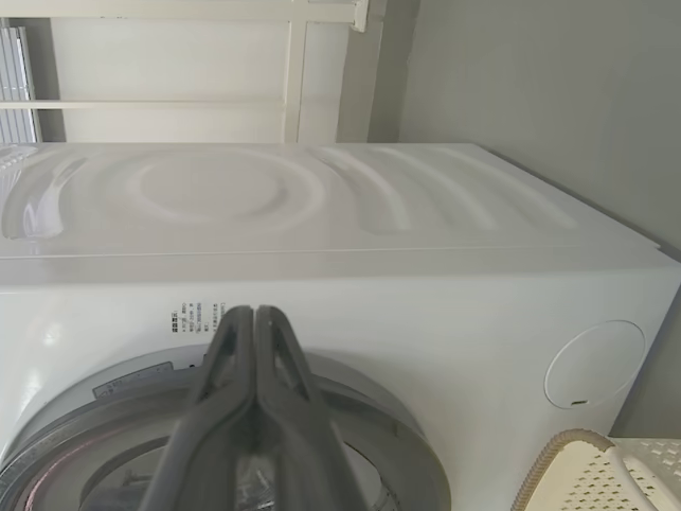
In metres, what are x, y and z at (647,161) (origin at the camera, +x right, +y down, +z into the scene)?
(0.301, -0.094, 0.576)

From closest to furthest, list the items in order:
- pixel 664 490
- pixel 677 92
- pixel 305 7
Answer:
pixel 664 490, pixel 677 92, pixel 305 7

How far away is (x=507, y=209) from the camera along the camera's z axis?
1.968 feet

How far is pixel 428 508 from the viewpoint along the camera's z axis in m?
0.508

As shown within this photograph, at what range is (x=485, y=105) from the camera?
2.722 ft

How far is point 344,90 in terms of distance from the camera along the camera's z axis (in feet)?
3.886

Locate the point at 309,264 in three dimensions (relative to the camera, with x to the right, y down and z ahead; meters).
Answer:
(-0.027, 0.008, 0.444)

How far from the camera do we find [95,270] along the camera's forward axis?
392mm

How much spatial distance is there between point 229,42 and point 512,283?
2.795 ft

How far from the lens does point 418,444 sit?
461mm

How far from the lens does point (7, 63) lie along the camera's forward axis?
3.202 feet

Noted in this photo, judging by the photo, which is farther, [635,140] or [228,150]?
[228,150]

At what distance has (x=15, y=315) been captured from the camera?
36.9 centimetres

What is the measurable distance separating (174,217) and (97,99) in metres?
0.731

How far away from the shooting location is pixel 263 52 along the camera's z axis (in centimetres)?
109.5

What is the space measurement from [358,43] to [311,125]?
0.698 feet

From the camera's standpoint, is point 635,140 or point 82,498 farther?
point 635,140

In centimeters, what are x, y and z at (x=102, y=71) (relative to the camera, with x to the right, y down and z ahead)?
(-50.6, -39.4, 102.4)

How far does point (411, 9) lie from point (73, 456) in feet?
3.034

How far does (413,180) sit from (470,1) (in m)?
0.380

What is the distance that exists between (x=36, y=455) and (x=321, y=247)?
29.3 centimetres

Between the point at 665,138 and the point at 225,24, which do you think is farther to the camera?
the point at 225,24

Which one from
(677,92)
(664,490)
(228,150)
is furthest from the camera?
(228,150)
